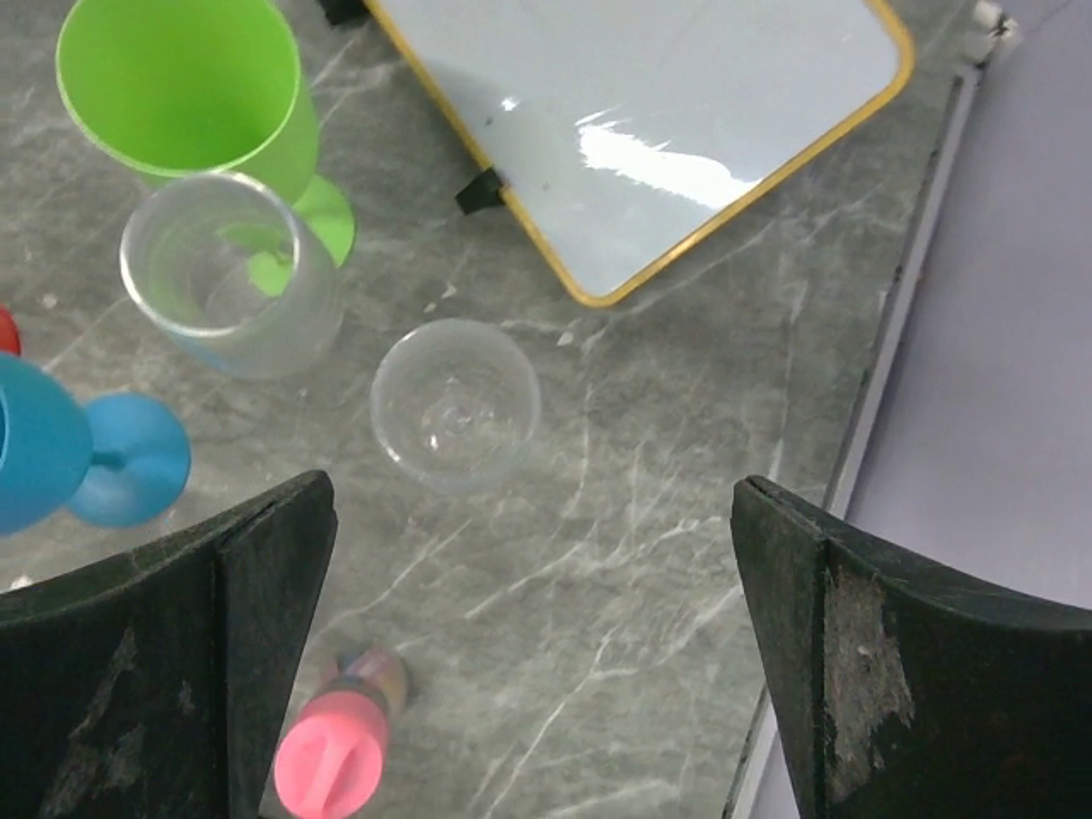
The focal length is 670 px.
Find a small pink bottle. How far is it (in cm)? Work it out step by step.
Location: (328, 766)
Endpoints: (297, 718), (386, 749)
Size in the image = √((386 - 297)² + (749 - 718)²) = 94 px
Physical size ≈ 3.7 cm
Depth = focal length × physical size / size in the image = 670 × 3.7 / 94 = 26.4 cm
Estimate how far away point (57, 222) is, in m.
0.385
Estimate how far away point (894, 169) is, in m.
0.470
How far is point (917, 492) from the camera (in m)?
0.423
